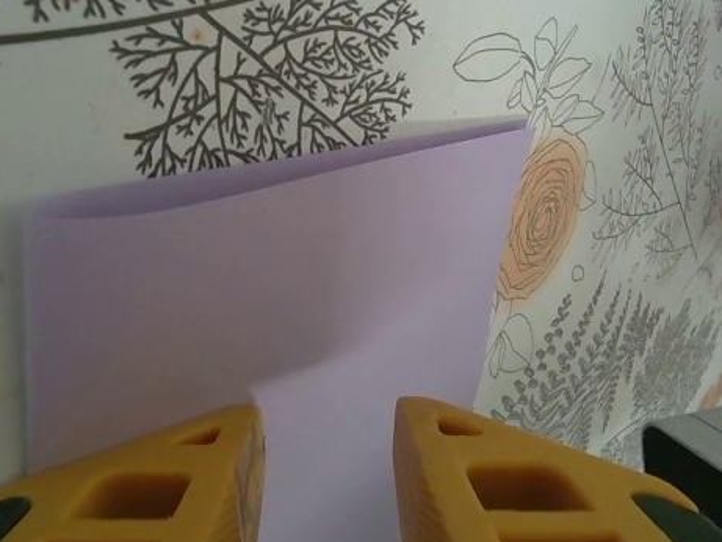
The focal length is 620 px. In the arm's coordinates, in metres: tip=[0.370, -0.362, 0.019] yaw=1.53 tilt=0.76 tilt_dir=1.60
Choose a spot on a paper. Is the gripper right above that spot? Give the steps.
Paper: at (276, 265)
Where the gripper would land: (296, 407)
Gap right in the picture ≈ -0.002 m
Gap up in the picture ≈ 0.028 m
Picture right, in the arm's axes = (cos(yaw), sin(yaw)) = (cos(1.53), sin(1.53)) = (0.041, 0.999)
Picture up, in the arm's axes = (-sin(yaw), cos(yaw)) = (-0.999, 0.041)
Move = gap right · picture right + gap up · picture up = -0.002 · (0.041, 0.999) + 0.028 · (-0.999, 0.041) = (-0.028, -0.001) m
Target = tip + move = (0.370, -0.362) + (-0.028, -0.001) = (0.342, -0.363) m
Length of the move = √((-0.028)² + (-0.001)²) = 0.028 m
Lined up (within 0.02 m)? 0.028 ≥ 0.02, so no
